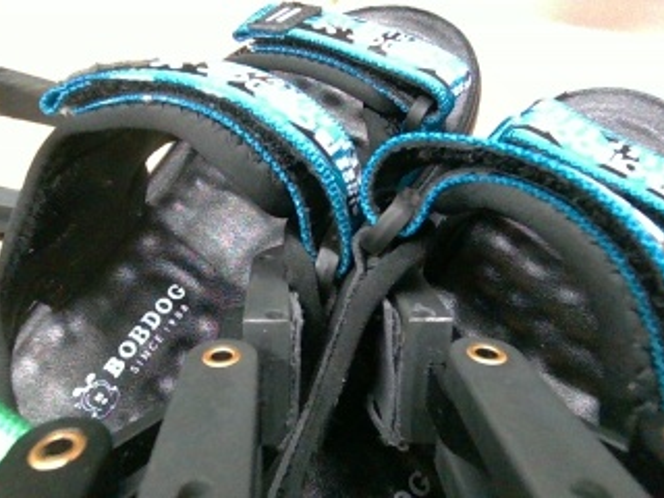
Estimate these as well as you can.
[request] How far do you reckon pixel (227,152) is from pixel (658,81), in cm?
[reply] 22.0 centimetres
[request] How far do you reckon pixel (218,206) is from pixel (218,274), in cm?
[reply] 2.7 centimetres
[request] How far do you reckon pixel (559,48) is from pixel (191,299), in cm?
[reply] 21.7 centimetres
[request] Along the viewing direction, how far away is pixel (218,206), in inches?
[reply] 5.8 inches
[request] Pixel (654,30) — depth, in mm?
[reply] 234 millimetres
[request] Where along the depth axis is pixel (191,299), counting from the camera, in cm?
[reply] 13.1 centimetres
